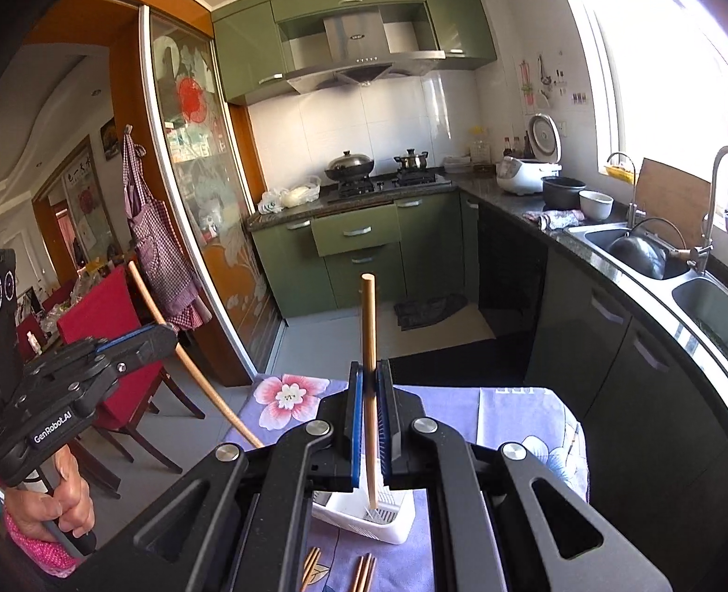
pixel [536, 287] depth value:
35.5 in.
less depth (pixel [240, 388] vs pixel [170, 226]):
Pixel [170, 226].
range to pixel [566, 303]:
28.5 in.
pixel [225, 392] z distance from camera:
60.9 in.
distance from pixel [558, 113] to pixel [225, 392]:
98.5 in.
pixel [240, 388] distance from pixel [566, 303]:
66.6 in.
